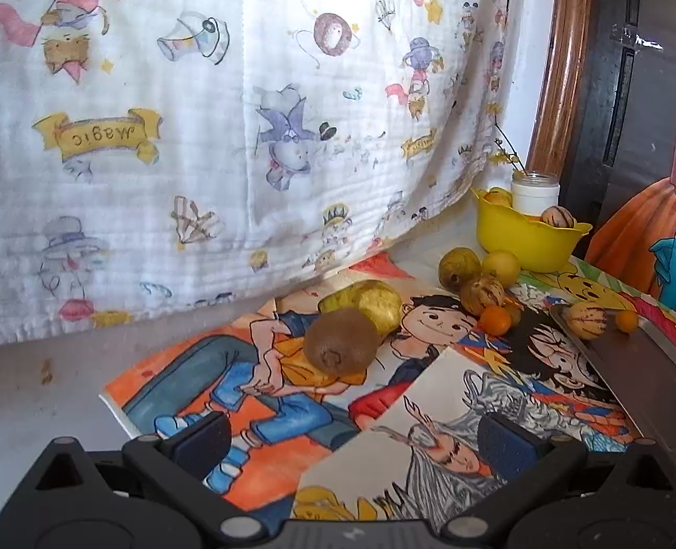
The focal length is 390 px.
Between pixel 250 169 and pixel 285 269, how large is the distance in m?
0.091

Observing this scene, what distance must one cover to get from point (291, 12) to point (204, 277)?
18.8cm

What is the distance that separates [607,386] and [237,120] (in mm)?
412

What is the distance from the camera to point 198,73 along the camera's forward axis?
190mm

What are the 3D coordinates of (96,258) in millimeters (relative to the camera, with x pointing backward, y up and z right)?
(-189, 13, -137)

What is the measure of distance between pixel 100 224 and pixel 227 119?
96mm

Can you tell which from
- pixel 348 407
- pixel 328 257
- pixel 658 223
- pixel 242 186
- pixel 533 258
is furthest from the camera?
pixel 658 223

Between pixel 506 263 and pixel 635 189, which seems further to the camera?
pixel 635 189

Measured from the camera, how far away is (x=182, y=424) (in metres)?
0.214

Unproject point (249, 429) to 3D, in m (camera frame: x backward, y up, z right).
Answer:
(-0.223, -0.095, -0.056)

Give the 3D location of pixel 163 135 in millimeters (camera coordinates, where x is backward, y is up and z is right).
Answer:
(-191, 80, -97)

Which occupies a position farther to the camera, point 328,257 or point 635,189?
point 635,189

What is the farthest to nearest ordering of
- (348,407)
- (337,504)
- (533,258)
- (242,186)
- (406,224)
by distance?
(533,258), (406,224), (348,407), (242,186), (337,504)

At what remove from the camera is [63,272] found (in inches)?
7.00

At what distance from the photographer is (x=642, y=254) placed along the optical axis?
74.2cm

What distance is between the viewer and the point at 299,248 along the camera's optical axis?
30.3 cm

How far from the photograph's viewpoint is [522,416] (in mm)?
268

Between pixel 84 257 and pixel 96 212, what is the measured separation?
2.7 cm

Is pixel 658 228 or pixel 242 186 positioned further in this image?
pixel 658 228

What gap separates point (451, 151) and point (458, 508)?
44.5cm

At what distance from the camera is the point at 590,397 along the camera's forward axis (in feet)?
0.997

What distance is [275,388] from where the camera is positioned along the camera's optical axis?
0.263 metres

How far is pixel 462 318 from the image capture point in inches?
16.28
